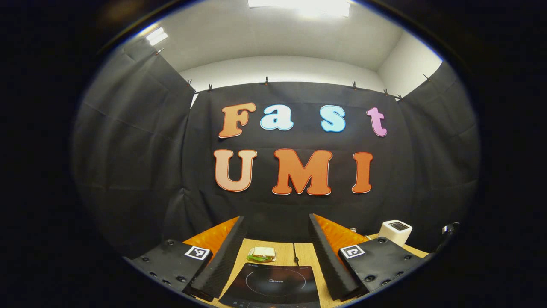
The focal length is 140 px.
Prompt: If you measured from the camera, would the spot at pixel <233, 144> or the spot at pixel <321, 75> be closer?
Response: The spot at pixel <233, 144>.

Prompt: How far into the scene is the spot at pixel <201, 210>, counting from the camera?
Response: 0.747 metres.

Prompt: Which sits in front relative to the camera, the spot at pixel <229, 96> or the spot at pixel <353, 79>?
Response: The spot at pixel <229, 96>.

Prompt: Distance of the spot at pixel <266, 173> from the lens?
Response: 0.746 metres.

